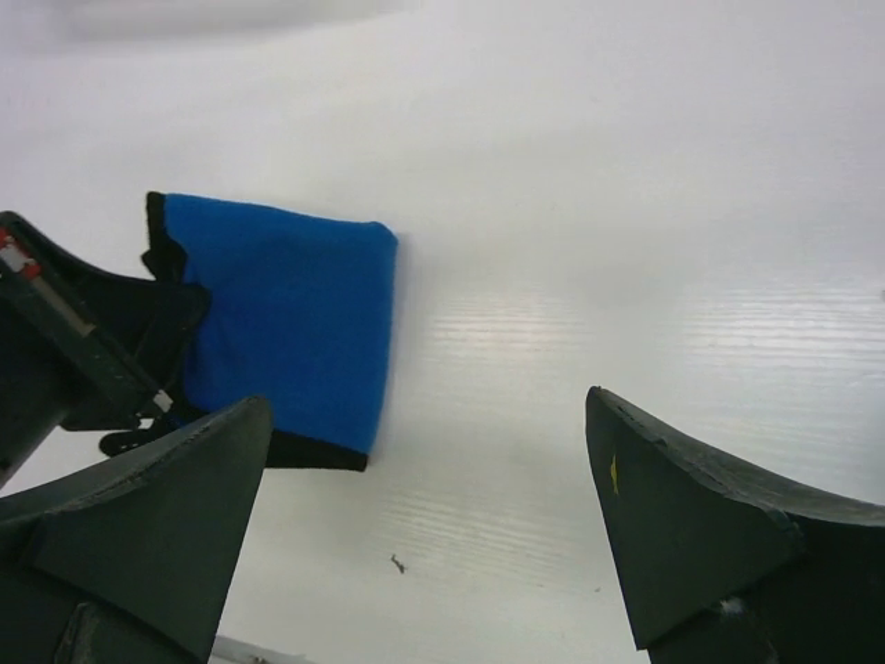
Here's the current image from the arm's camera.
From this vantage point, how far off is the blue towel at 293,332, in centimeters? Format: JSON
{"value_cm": 32.1}
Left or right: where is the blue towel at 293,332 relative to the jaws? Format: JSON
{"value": "left"}
